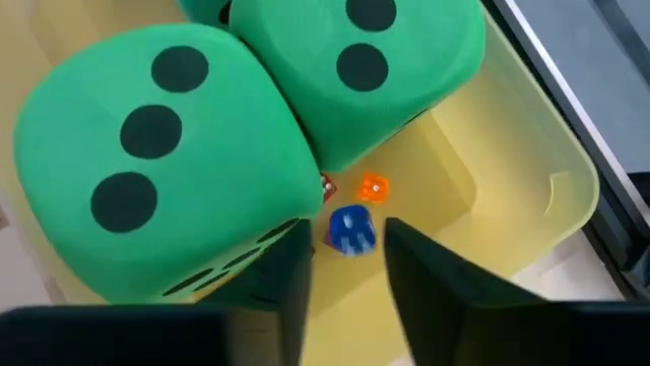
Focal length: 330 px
Where would you grab the teal die at pixel (166, 163), its left or right side, to pull it in toward the middle of the image?
right

Which of the orange die at pixel (373, 192) or the teal die at pixel (166, 163) would come nearer the other if slid leftward in the camera's view?
the orange die

If the rule is 'grab the teal die at pixel (166, 163) unless it is farther from the camera than the orange die at pixel (373, 192)', should the teal die at pixel (166, 163) be grabbed?
yes

